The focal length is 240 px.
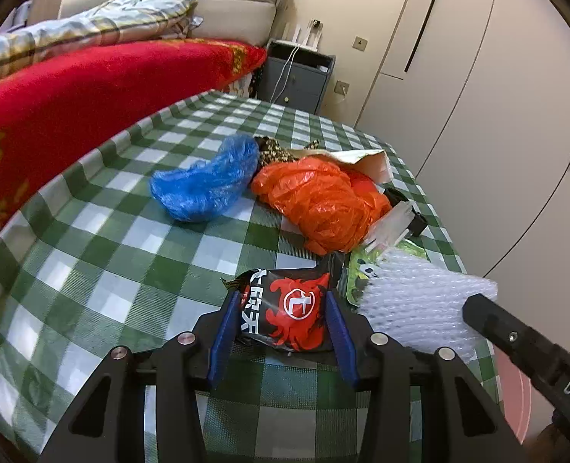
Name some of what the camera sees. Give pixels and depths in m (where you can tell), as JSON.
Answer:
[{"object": "red blanket", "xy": [74, 100]}, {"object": "green checked tablecloth", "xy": [105, 254], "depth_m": 0.135}, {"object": "orange plastic bag", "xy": [321, 204], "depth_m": 0.161}, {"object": "white bubble-wrap sheet", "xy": [418, 302], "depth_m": 0.123}, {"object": "blue plastic bag", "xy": [204, 184], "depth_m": 0.181}]

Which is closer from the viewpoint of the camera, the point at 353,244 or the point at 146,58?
the point at 353,244

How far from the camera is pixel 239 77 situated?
696 mm

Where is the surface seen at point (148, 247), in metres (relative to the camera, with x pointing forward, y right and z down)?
(0.152, -0.101, 0.012)

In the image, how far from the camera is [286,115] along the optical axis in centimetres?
47.1

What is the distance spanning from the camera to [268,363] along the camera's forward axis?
12.1cm

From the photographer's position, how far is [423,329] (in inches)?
4.44

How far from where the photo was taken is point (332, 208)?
160 mm

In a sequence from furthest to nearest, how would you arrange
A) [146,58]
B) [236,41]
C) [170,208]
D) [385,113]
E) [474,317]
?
[385,113], [236,41], [146,58], [170,208], [474,317]

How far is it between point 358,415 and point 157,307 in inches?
5.55

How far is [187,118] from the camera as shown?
33.6cm

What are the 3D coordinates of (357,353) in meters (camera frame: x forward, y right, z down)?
(0.072, 0.026, 0.043)

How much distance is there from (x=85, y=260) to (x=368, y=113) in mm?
1492

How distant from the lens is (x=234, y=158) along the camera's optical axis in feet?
0.640

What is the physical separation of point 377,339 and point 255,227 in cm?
14.4

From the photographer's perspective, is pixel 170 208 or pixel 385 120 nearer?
pixel 170 208

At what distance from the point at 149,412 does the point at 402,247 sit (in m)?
0.265

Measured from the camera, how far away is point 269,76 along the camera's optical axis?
0.974 metres
